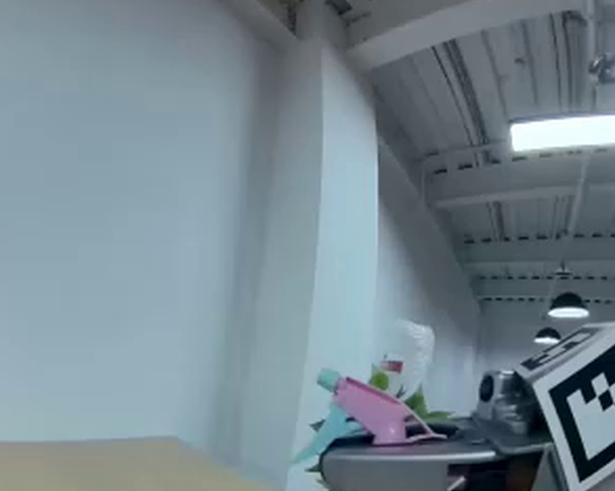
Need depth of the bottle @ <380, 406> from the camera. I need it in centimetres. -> 17.6 cm
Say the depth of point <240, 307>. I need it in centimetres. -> 107.0 cm
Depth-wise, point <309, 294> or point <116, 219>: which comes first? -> Point <116, 219>
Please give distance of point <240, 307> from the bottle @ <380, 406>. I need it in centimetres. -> 94.3 cm
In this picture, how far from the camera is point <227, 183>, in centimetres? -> 110.9 cm
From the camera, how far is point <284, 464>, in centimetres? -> 87.4 cm
